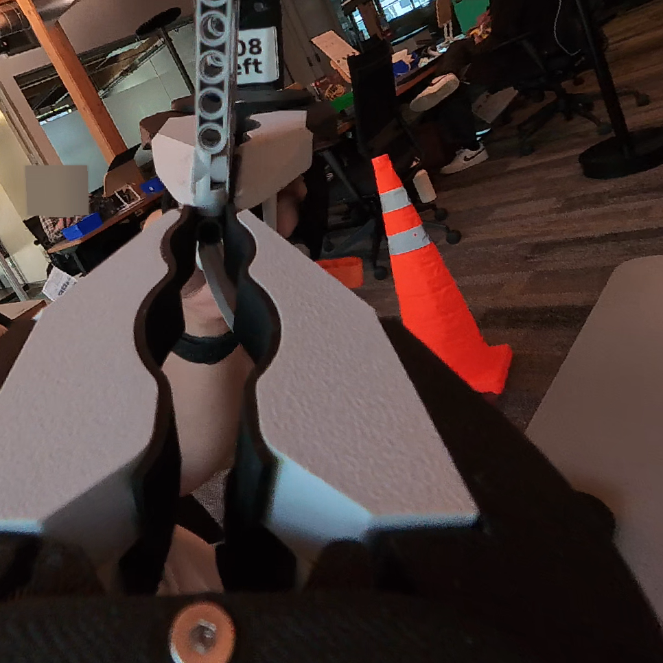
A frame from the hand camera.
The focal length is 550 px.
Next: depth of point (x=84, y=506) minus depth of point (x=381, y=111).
Around -257.9 cm
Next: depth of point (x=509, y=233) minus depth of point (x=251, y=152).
Around 250.6 cm
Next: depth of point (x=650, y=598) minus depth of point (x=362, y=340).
Around 27.3 cm
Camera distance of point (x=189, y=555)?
Around 43.4 cm
